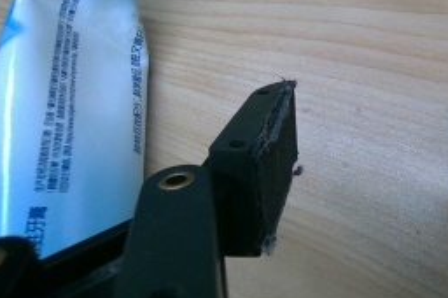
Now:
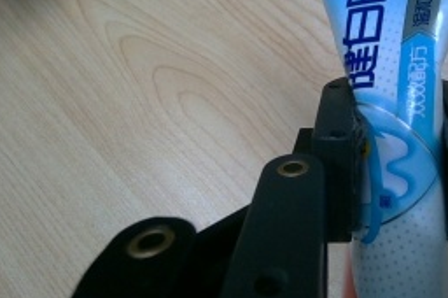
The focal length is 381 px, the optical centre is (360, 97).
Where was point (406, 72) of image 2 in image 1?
out of view
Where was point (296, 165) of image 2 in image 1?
on the gripper
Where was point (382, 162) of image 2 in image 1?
out of view
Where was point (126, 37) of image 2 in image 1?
out of view
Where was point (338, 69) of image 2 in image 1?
hidden
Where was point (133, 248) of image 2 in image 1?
on the gripper
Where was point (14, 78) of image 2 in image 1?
out of view
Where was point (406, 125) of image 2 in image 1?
out of view
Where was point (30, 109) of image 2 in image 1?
out of view
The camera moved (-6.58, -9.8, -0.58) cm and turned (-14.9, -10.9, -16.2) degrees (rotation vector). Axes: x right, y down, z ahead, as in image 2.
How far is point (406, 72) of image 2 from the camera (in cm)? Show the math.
Match in image 1: out of view, so can't triangulate
Depth by eye ≈ 8.2 cm
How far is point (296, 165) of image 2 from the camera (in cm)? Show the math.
Match in image 1: it moves with the camera, so can't triangulate
Depth by eye ≈ 7.4 cm
